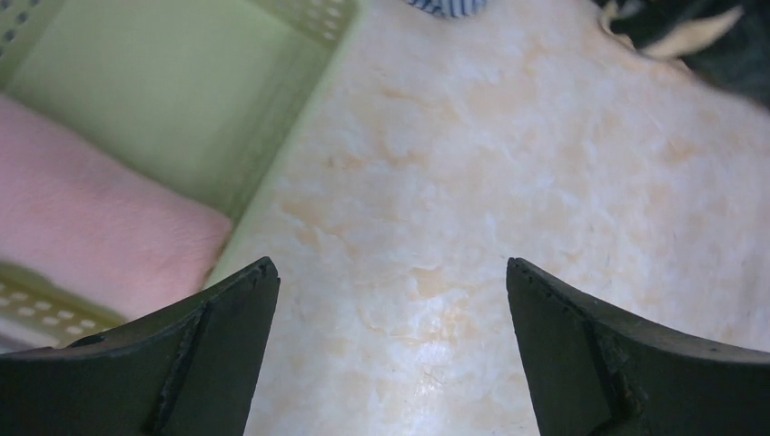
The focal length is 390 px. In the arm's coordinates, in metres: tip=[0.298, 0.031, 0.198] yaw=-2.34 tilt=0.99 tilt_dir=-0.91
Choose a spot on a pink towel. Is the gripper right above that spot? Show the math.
Pink towel: pixel (119, 240)
Going straight down, the gripper lands at: (343, 264)
Offset right in the image ~ -0.138 m
Offset up in the image ~ 0.014 m
Image right, in the arm's axes = (cos(yaw), sin(yaw)) = (cos(-2.34), sin(-2.34)) = (-0.696, -0.718)
Image up, in the arm's axes = (-sin(yaw), cos(yaw)) = (0.718, -0.696)
Move = offset right * image right + offset up * image up = -0.138 * (-0.696, -0.718) + 0.014 * (0.718, -0.696) = (0.106, 0.089) m
New position = tip + move = (0.298, 0.031) + (0.106, 0.089) = (0.404, 0.120) m
Length of the move = sqrt(0.106**2 + 0.089**2) = 0.138 m
Lined up (within 0.02 m)? 0.138 >= 0.02, so no
